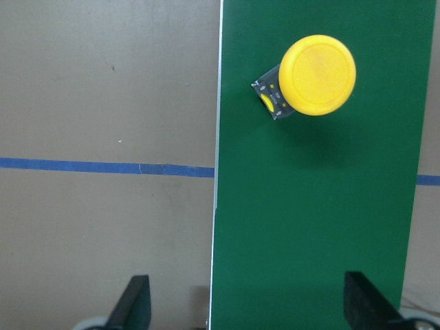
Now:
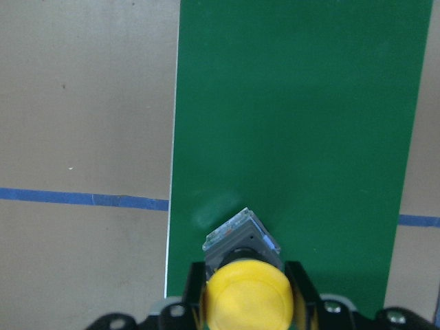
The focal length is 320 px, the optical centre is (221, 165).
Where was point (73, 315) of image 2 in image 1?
[123, 275]
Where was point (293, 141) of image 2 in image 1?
hidden
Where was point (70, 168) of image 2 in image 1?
[119, 141]
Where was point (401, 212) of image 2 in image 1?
[418, 172]
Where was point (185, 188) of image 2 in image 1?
[229, 144]
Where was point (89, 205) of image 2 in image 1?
[137, 174]
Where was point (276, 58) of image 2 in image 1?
[305, 28]
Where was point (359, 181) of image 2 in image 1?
[381, 133]
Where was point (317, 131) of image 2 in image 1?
hidden
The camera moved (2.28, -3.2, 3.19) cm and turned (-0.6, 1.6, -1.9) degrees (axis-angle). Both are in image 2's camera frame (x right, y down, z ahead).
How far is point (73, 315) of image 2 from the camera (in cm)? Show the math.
Match in image 1: (123, 275)
Lens distortion: small
Without the rotation = (123, 275) rotated by (0.6, -1.6, 1.9) degrees = (110, 269)
Shift in y = 269 - 315 = -46 px
Pixels from centre = 269 - 165 = 104 px
Depth = (focal length * move down - pixels from centre * move ahead) / shift = (320 * (-3.2) - 104 * 3.19) / (-46) = (-1024 - 331.76) / (-46) = -1355.76 / (-46) = 29.5 cm
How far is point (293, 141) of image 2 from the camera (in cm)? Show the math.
Match in image 1: hidden, so can't triangulate
Depth by eye: about 20.1 cm
